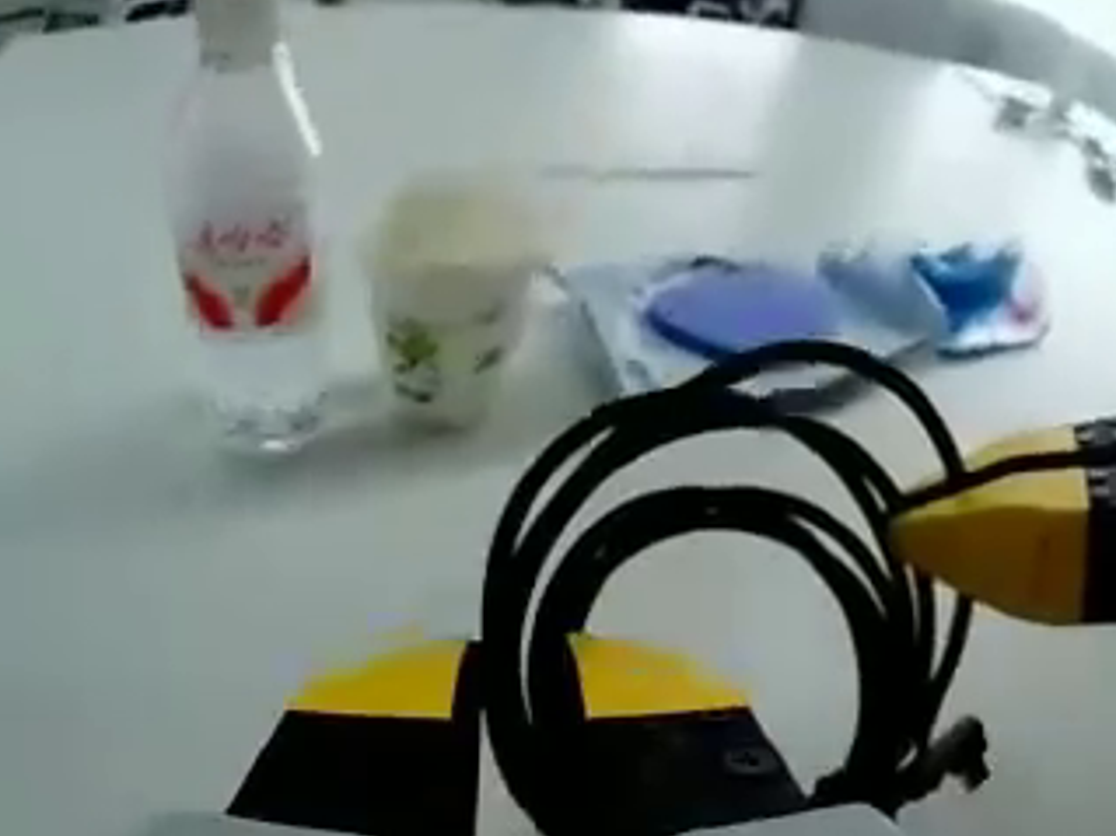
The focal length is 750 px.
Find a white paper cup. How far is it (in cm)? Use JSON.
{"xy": [460, 253], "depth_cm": 27.4}
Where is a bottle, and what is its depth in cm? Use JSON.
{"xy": [250, 148], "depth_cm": 21.9}
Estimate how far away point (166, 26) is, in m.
0.846
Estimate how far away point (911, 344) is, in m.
0.371
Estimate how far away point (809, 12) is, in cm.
132.8
